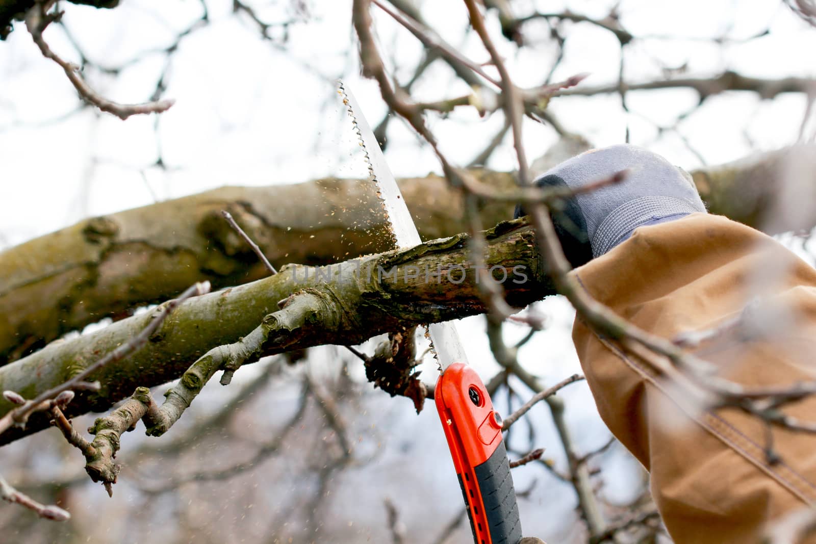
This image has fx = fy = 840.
From this vantage point, how far off is the spot at pixel [345, 241]? Round it. Roughly 74 cm
The small twig at [538, 399] or the spot at pixel [618, 264]: which one is farther away from the camera? The small twig at [538, 399]
Depth to the spot at pixel [737, 447], please. Round it. Roughly 33 cm
Please report the distance between the lens and the spot at pixel [213, 336]. Round it. Roughly 53 cm
